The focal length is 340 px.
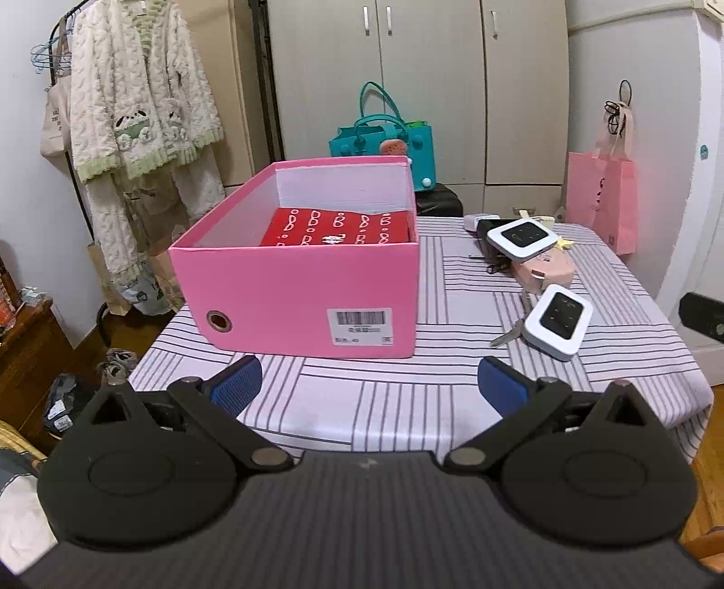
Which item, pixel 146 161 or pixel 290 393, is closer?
pixel 290 393

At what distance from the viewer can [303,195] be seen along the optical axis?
475mm

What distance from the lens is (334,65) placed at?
92.1 centimetres

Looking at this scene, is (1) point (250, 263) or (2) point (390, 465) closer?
(2) point (390, 465)

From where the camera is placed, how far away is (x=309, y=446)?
0.218 meters

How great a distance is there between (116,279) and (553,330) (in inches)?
43.09

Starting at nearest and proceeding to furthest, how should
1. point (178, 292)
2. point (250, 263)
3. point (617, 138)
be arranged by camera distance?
point (250, 263), point (617, 138), point (178, 292)

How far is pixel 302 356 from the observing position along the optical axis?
0.290 metres

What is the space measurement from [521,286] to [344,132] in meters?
0.793

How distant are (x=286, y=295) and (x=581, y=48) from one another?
1317 mm

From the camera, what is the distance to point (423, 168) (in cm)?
95.2

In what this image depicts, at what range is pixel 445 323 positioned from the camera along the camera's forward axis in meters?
0.319

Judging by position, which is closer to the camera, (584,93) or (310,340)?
(310,340)

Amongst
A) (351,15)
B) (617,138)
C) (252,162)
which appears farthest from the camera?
(252,162)

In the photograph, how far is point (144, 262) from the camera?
107.4cm

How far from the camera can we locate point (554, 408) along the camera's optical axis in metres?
0.072

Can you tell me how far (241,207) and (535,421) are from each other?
15.12 inches

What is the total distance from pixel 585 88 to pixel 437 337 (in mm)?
1169

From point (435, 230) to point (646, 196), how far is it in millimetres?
668

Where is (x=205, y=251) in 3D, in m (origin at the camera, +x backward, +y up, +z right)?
(-0.238, 0.021, -0.124)

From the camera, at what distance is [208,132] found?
0.977 meters

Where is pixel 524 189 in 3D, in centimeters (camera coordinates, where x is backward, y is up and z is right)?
(-115.2, 34.1, 59.6)

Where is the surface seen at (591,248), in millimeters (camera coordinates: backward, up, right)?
(-430, 47, 342)
